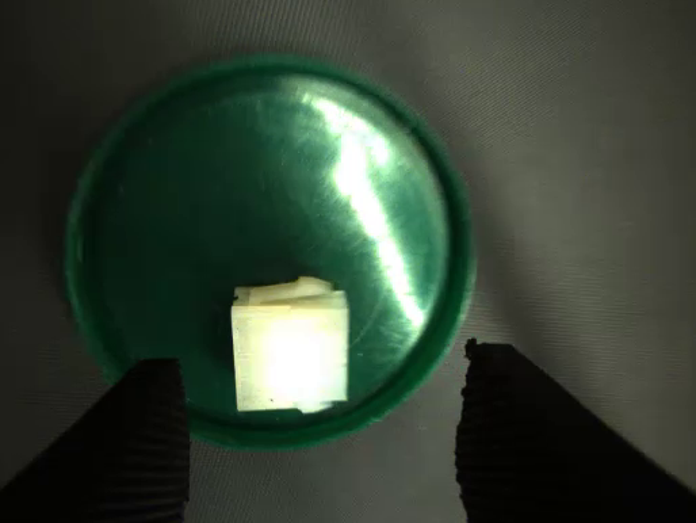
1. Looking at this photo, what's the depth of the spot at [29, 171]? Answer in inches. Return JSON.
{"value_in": 7.0}
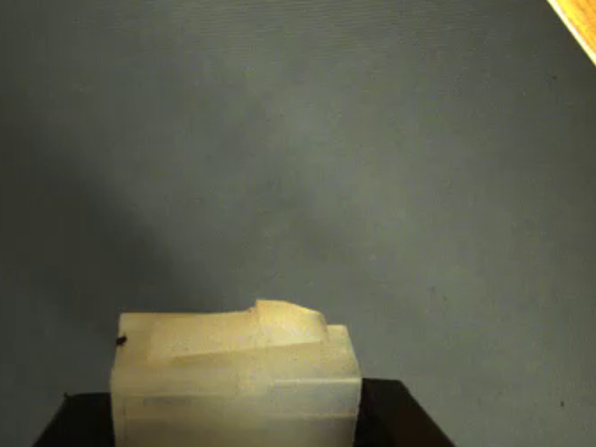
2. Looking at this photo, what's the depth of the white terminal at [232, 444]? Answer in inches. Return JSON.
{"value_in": 4.6}
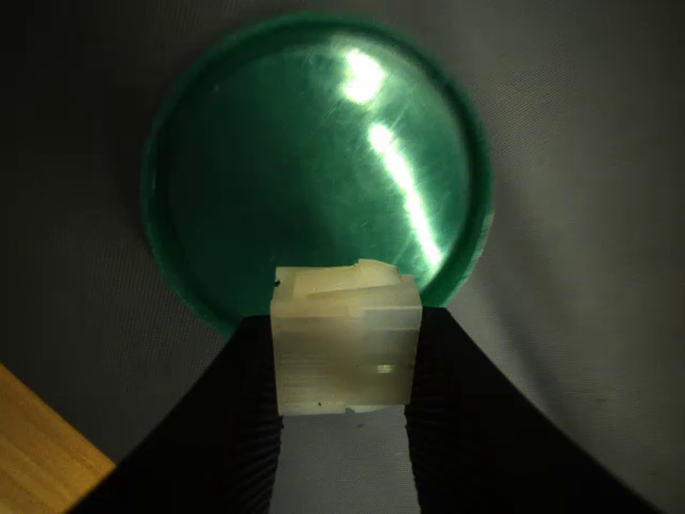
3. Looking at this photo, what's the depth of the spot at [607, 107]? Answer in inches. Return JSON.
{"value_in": 7.3}
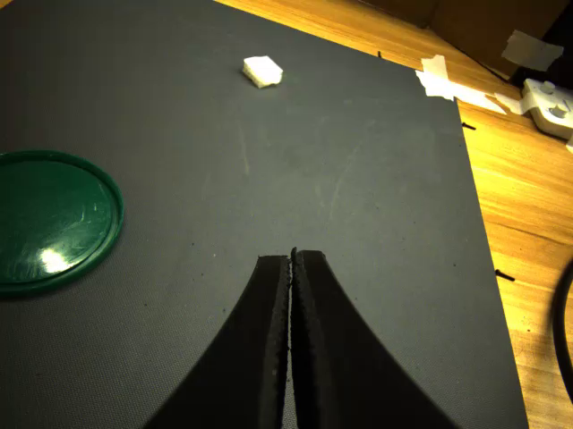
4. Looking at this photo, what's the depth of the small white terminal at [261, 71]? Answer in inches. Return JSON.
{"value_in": 14.9}
